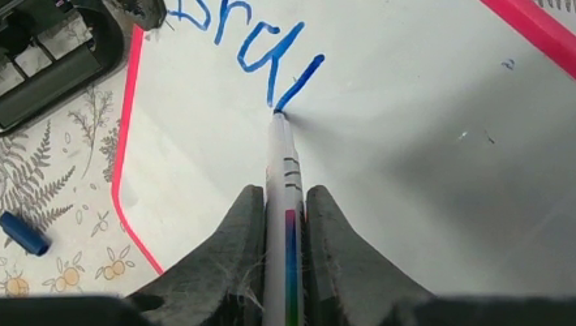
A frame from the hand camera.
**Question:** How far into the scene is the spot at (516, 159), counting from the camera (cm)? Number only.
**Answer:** 13.9

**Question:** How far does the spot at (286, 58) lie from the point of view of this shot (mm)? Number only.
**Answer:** 184

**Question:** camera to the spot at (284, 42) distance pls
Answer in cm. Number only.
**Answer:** 18.1

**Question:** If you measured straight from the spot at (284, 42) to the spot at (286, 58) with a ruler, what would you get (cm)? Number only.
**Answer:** 0.5

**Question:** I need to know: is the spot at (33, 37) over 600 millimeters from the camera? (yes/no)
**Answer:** No

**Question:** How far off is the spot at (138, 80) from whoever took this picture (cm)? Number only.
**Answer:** 26.5

